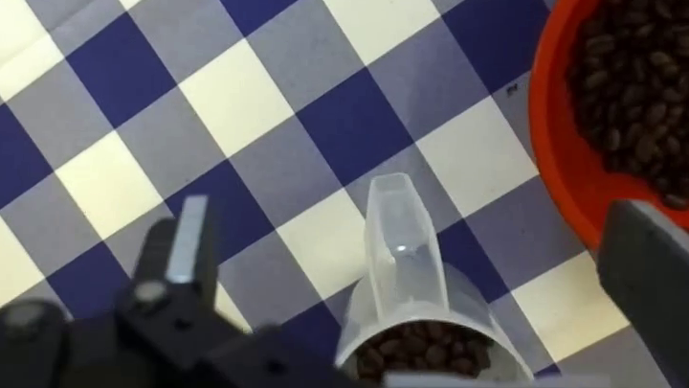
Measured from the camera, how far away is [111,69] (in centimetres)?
33.3

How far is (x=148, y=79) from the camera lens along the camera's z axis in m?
0.33

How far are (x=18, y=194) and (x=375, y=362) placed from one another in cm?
20.0

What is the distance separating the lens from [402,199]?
0.972ft

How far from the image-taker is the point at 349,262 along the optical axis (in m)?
0.35

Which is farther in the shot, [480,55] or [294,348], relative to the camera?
[480,55]

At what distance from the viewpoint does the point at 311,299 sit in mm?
361

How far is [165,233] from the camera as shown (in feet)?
0.46

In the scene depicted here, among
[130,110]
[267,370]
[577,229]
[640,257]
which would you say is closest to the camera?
[267,370]

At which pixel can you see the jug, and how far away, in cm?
(407,257), 27.2 cm

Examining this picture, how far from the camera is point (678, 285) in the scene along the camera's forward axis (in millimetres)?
138

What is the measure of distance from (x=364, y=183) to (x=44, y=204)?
0.17 metres

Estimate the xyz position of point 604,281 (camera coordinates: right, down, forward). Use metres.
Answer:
(0.057, 0.019, 0.166)

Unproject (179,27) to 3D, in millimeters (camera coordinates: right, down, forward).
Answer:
(-79, -80, 326)

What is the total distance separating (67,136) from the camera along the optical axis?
0.34 m

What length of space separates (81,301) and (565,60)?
0.876 feet

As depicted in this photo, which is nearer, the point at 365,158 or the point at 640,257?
the point at 640,257

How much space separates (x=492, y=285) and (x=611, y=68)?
0.12 metres
